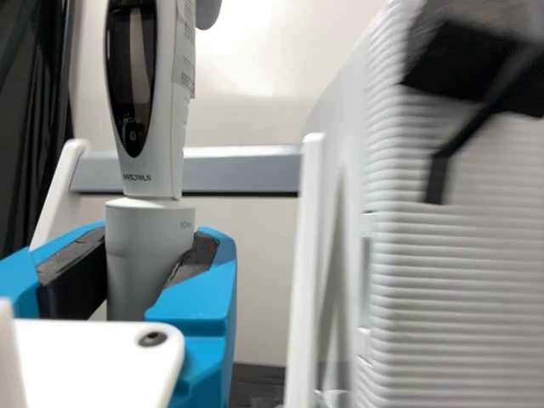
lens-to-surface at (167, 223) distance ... 10.7 centimetres
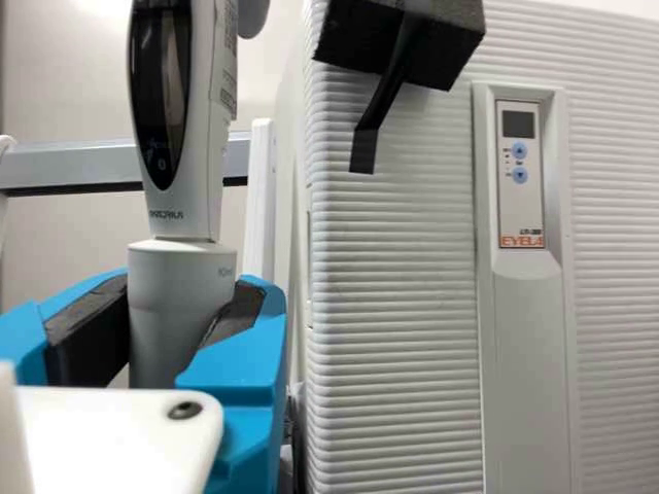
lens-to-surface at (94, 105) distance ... 110.3 centimetres
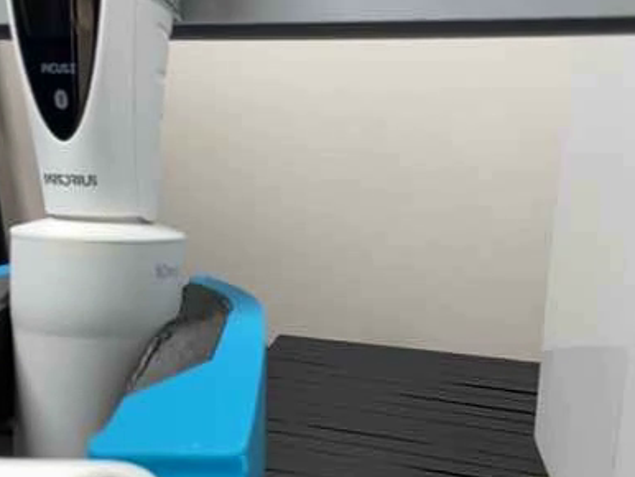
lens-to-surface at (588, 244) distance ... 39.6 centimetres
